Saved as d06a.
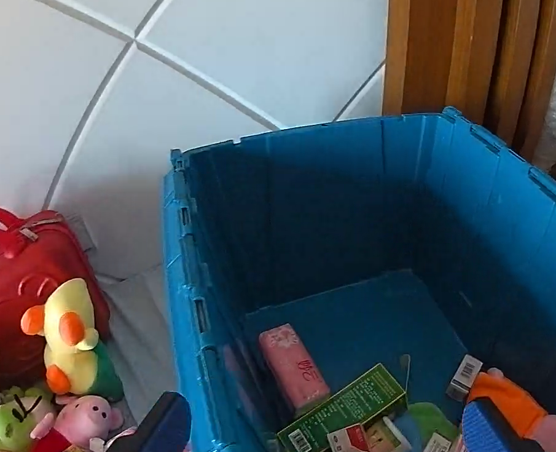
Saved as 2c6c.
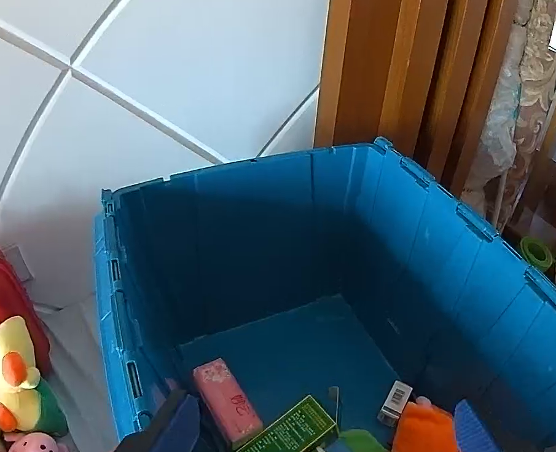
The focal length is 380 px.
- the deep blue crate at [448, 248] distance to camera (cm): 44.7
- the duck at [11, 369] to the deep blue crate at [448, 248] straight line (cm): 59.5
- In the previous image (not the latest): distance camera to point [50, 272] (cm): 47.8
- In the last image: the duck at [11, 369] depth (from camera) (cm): 38.3
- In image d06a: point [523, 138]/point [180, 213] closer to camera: point [180, 213]
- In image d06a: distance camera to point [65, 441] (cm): 38.6
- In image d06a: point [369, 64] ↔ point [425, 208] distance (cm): 33.3
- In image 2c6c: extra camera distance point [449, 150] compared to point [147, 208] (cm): 39.3
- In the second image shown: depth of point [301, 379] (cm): 56.6
